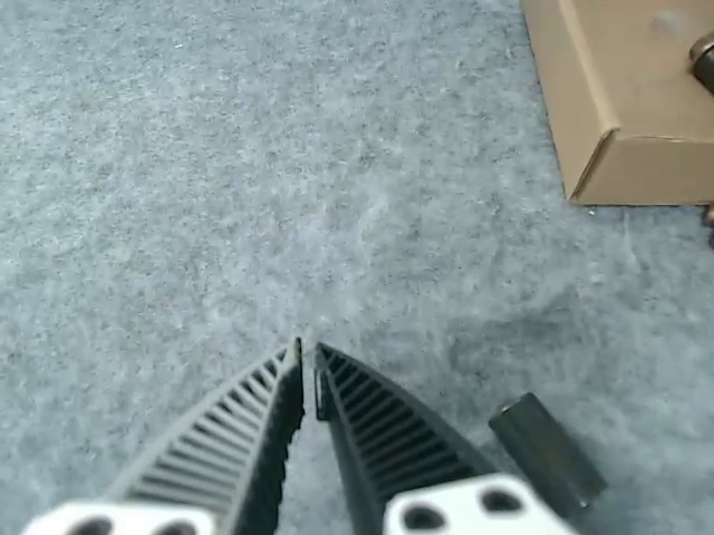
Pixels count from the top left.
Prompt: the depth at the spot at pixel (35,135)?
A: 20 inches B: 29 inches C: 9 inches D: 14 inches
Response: C: 9 inches

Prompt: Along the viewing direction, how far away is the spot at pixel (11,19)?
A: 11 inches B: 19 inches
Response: A: 11 inches

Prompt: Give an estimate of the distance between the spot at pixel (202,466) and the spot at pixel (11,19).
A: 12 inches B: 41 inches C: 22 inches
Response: A: 12 inches

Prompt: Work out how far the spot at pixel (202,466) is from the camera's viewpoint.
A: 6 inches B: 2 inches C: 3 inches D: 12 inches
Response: C: 3 inches

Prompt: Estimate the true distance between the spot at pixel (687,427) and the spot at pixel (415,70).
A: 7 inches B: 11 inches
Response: A: 7 inches

